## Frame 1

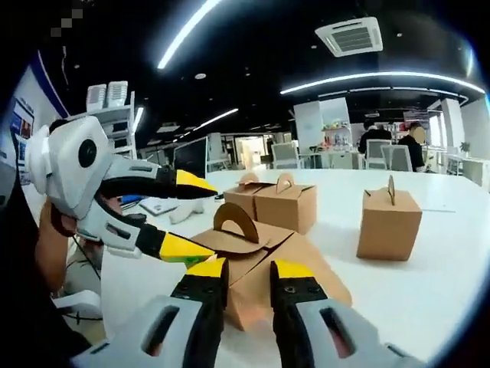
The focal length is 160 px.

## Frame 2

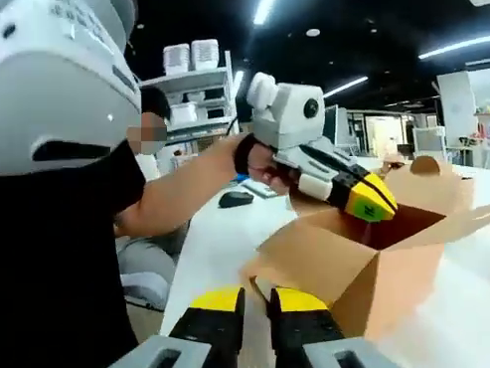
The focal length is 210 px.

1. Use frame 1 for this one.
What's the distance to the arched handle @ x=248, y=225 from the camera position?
0.141 meters.
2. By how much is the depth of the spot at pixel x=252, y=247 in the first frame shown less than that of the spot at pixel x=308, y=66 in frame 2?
3.594 meters.
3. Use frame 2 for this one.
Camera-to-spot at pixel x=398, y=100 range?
3.980 meters.
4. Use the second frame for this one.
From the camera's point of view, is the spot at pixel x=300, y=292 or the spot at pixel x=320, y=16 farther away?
The spot at pixel x=320, y=16.
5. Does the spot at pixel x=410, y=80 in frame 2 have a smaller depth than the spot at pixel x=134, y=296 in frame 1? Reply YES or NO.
NO.
